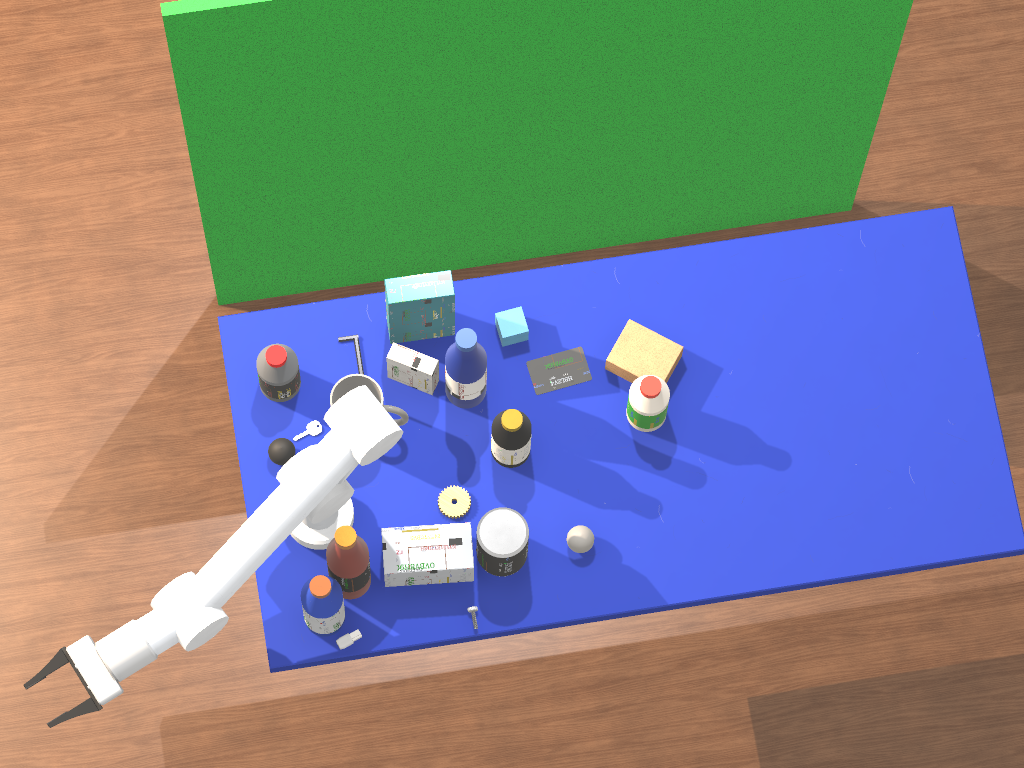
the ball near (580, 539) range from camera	5.06 m
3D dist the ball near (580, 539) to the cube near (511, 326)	0.34 m
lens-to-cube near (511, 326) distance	5.16 m
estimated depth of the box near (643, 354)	5.14 m
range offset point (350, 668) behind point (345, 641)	0.93 m
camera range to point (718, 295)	5.22 m
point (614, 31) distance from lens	5.31 m
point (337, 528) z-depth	5.06 m
